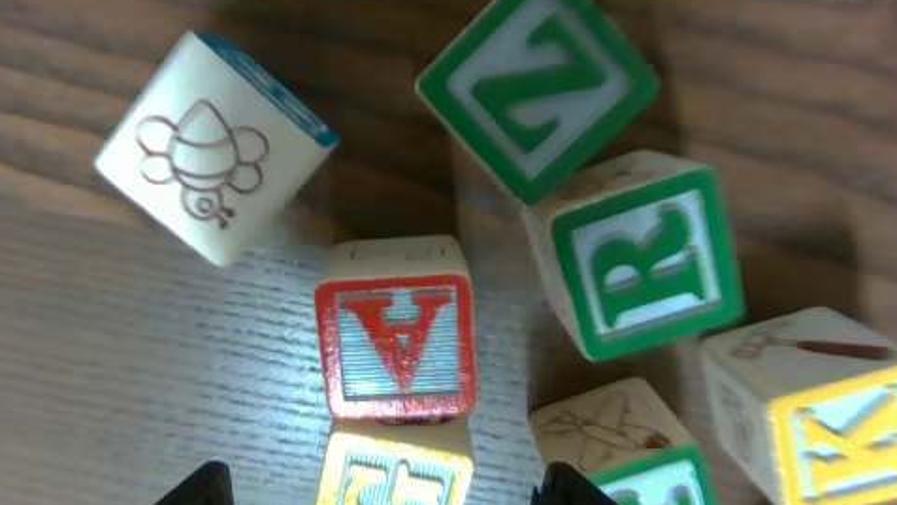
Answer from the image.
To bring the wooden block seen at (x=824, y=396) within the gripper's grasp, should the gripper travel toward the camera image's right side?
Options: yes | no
yes
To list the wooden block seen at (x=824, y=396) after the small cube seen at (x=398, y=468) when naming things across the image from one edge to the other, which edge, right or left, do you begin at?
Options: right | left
left
